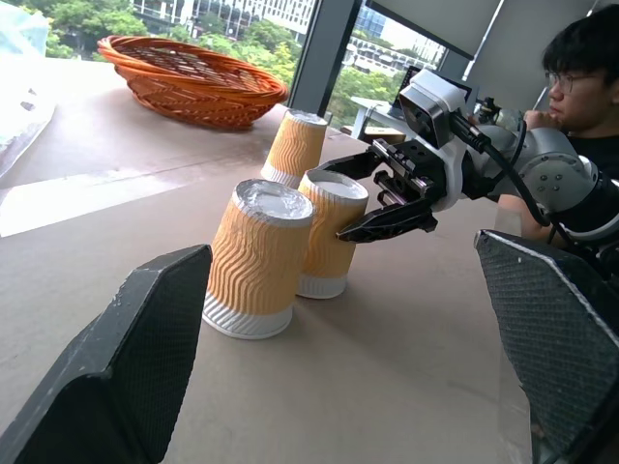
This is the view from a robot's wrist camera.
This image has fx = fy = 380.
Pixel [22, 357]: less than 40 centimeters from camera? Yes
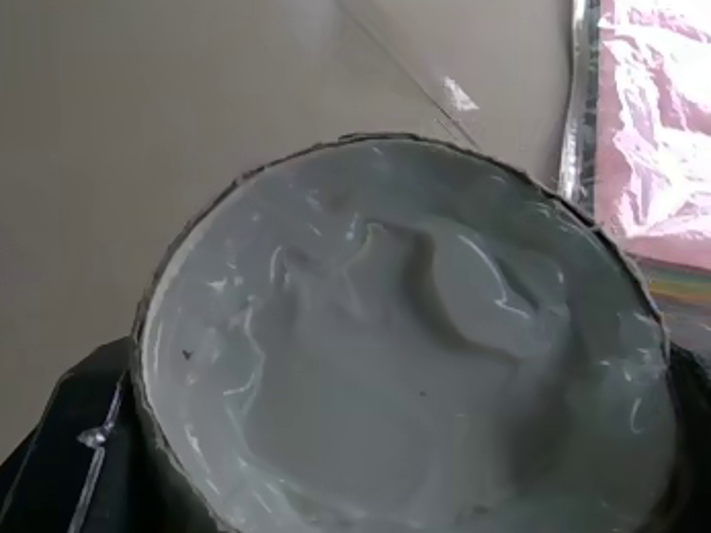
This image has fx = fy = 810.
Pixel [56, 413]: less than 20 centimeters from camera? Yes
